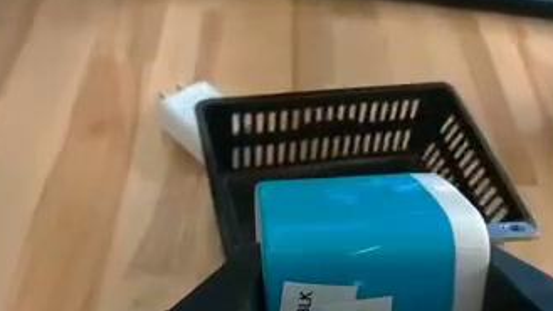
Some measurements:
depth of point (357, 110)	32.1 centimeters
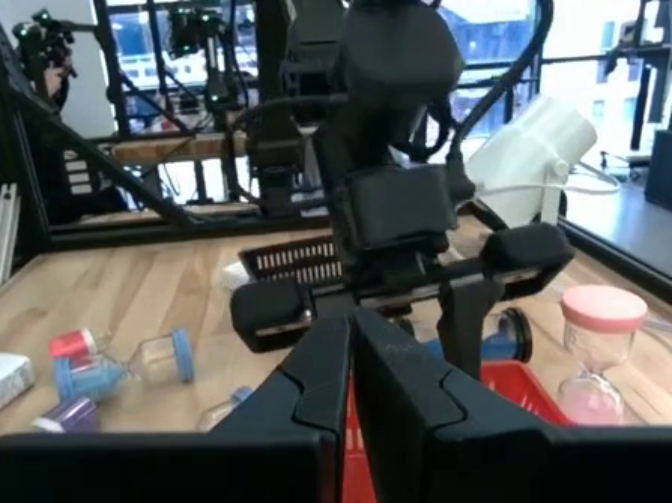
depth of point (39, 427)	31.0 centimeters
